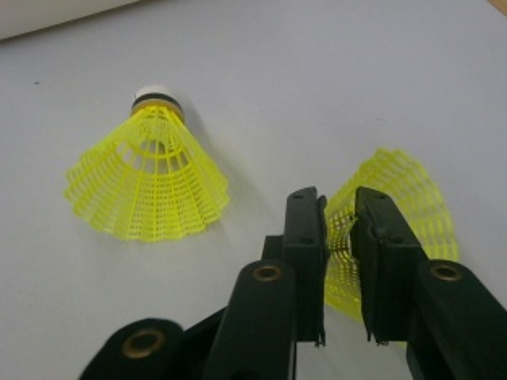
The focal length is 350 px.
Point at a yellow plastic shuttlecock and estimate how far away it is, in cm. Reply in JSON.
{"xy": [146, 190], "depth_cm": 18.0}
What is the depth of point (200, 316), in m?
0.161
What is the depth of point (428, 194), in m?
0.184
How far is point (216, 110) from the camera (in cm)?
20.8
